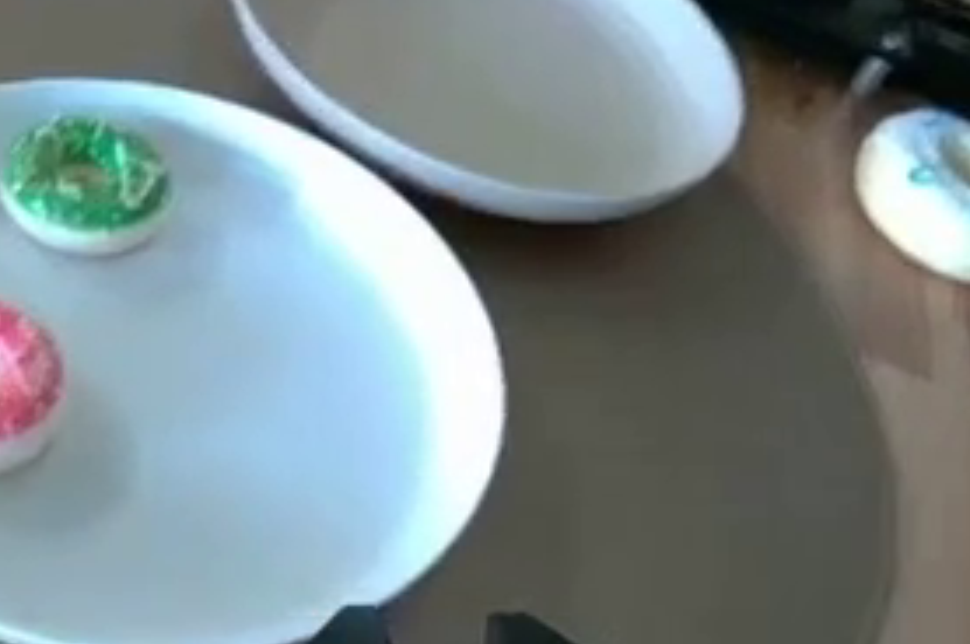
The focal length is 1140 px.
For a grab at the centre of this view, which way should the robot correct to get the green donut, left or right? left
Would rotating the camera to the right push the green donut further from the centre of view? yes
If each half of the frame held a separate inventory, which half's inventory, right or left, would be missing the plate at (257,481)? right
